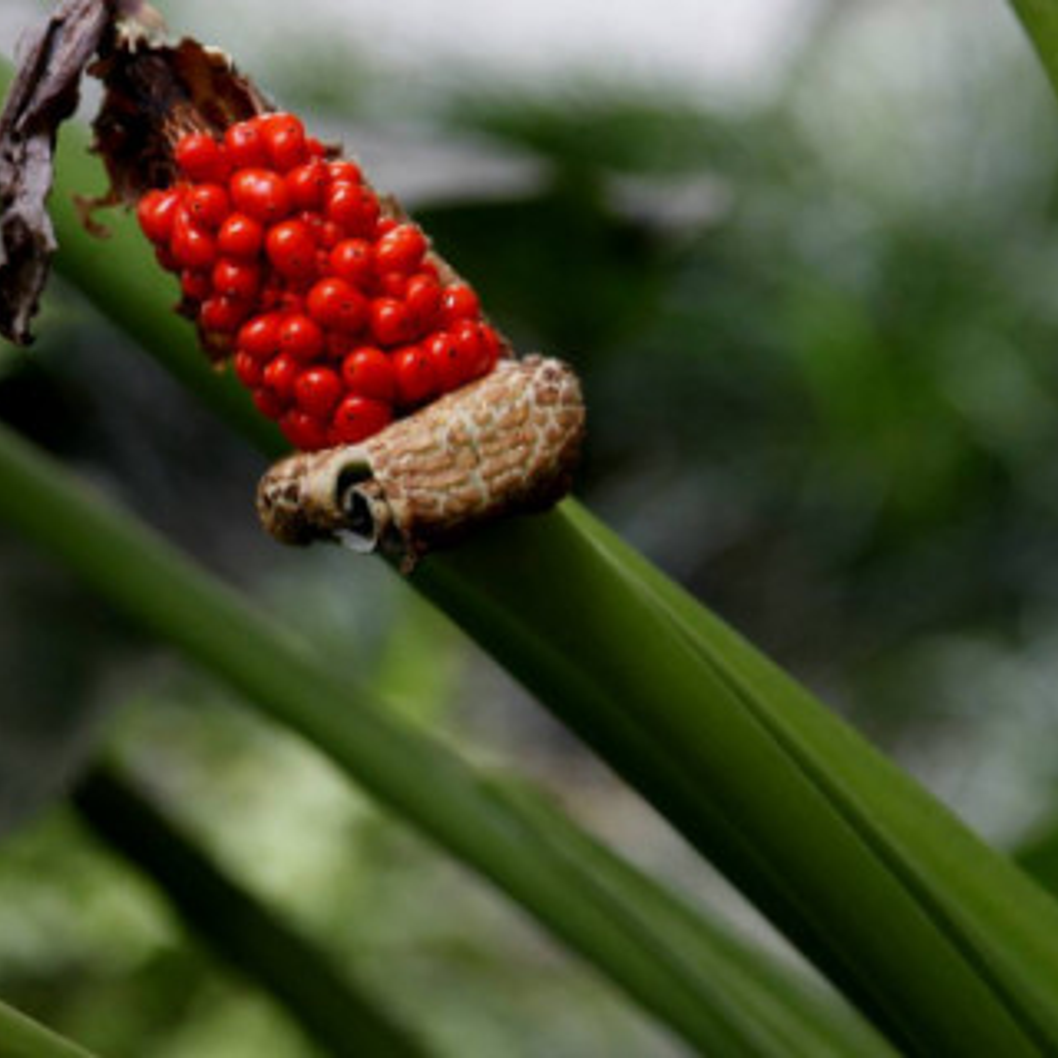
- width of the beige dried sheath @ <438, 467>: 2 cm
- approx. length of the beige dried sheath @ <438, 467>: 5 cm
